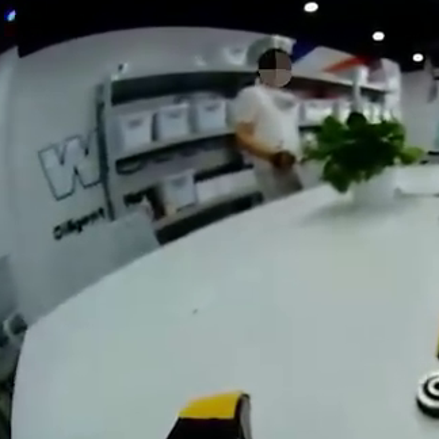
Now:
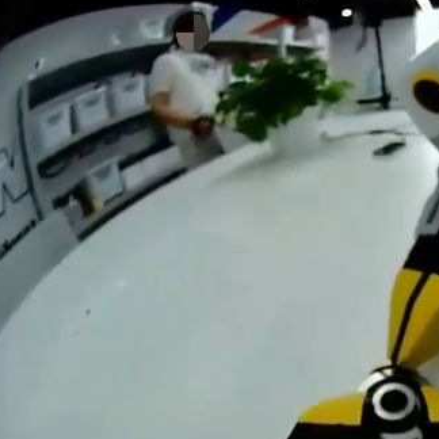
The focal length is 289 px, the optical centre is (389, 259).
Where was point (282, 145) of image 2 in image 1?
[361, 197]
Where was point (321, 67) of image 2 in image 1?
[400, 131]
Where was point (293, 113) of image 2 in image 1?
[374, 171]
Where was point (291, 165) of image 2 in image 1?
[370, 218]
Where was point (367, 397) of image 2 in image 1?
[424, 384]
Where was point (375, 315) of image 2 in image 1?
[435, 344]
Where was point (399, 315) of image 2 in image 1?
out of view
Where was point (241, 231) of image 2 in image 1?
[336, 272]
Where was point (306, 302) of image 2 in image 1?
[391, 332]
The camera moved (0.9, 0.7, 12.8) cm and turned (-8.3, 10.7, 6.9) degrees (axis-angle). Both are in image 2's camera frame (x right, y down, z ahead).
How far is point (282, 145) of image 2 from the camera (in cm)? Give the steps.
Same point in image 1: (361, 197)
Lens distortion: too large to triangulate
Depth by eye ≈ 69.2 cm
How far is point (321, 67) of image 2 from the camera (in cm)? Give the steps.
Same point in image 1: (400, 131)
Lens distortion: too large to triangulate
Depth by eye ≈ 61.7 cm
